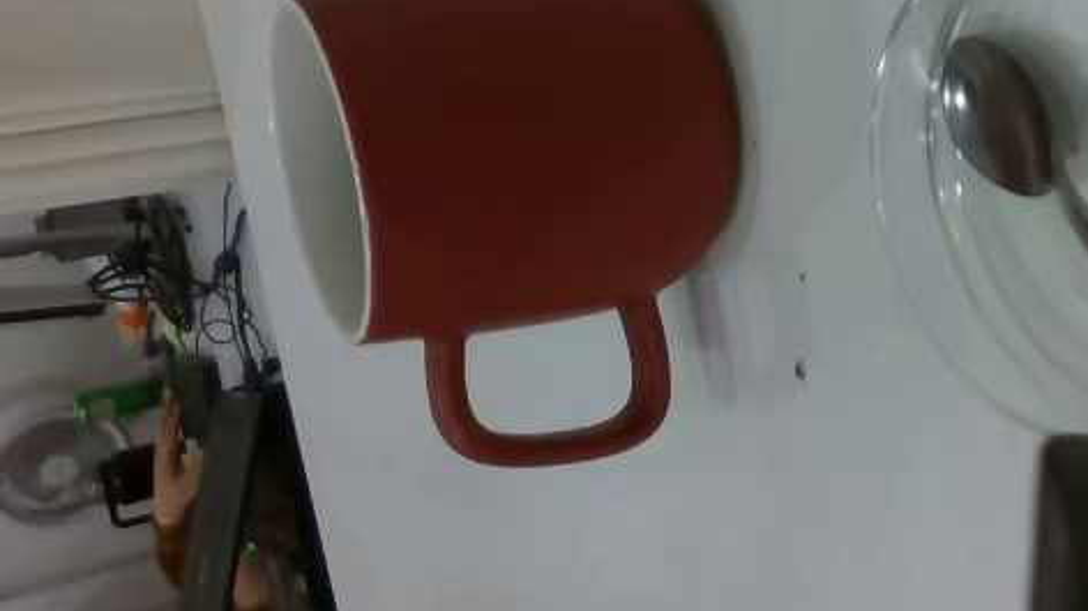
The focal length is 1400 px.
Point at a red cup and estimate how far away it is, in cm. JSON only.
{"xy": [503, 116], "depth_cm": 28.7}
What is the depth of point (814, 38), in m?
0.290
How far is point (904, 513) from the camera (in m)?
0.294
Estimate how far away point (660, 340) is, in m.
0.341
